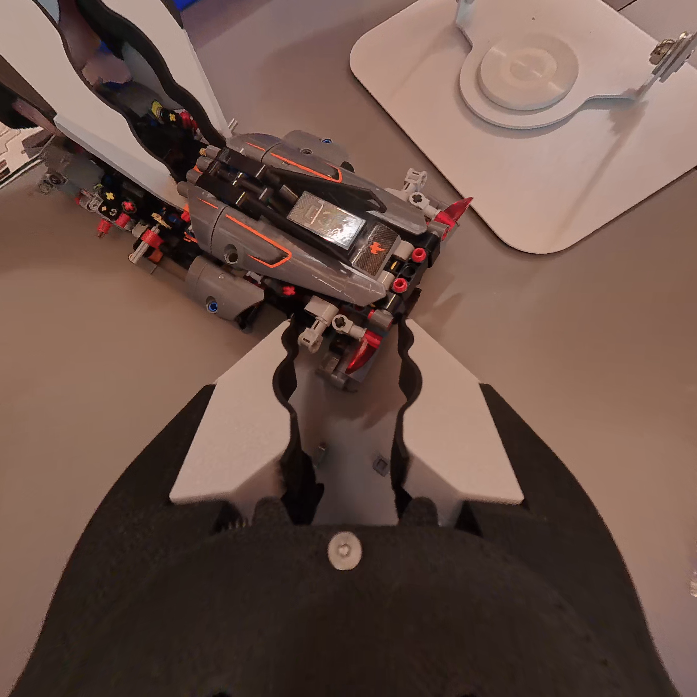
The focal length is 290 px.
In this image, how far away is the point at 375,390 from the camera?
17.4cm

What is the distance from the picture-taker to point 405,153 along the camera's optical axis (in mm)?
206

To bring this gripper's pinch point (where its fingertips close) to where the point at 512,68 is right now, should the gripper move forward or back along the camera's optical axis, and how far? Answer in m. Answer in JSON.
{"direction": "forward", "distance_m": 0.043}

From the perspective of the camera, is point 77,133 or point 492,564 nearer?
point 492,564

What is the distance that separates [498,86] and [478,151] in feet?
0.143

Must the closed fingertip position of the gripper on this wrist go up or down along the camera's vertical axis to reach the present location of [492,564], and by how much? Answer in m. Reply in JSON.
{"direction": "down", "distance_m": 0.050}

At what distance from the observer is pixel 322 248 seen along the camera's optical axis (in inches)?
4.95

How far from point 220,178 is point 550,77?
0.221 metres

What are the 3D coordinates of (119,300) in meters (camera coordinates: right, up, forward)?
(-0.164, 0.034, 0.209)

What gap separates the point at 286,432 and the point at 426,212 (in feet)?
0.418

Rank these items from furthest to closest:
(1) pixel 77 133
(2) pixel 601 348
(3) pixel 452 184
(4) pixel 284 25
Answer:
(4) pixel 284 25 → (3) pixel 452 184 → (2) pixel 601 348 → (1) pixel 77 133

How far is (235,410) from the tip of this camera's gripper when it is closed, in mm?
85

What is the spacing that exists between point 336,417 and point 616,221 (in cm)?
20.7

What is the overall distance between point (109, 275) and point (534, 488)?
27.6 cm

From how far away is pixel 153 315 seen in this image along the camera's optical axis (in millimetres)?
203

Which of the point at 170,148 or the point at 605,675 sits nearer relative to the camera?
the point at 605,675

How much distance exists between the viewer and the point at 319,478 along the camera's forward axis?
167 millimetres

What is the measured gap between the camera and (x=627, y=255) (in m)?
0.172

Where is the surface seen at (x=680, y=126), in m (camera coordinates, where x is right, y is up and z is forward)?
(0.205, 0.137, 0.181)

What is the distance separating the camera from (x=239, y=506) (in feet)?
0.207

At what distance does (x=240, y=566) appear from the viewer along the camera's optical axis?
0.047 m

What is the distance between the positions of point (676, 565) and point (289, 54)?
0.411 meters

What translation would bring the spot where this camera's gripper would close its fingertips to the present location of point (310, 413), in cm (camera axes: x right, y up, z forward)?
(-2.3, -5.4, 2.3)

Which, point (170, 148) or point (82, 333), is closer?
point (170, 148)

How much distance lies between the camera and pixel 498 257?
182 mm

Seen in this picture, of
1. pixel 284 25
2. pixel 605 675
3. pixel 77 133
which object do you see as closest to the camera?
pixel 605 675

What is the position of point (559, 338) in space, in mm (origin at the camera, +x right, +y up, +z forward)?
(121, 6, 168)
